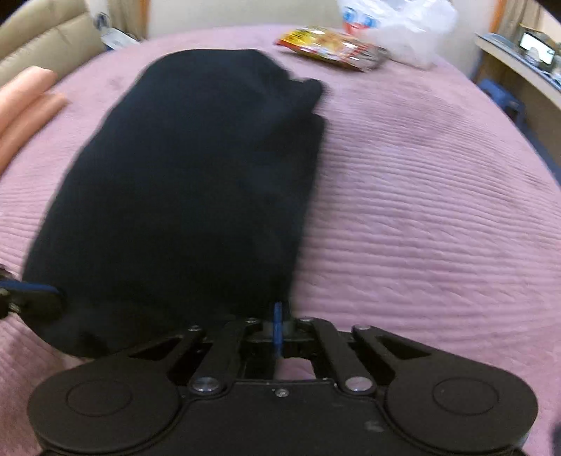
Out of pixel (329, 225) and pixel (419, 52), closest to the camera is pixel (329, 225).
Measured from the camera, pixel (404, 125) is 34 centimeters away.
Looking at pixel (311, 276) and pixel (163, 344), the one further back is pixel (311, 276).
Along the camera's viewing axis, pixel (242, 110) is 21 centimeters out.
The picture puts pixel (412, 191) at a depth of 26 centimeters.
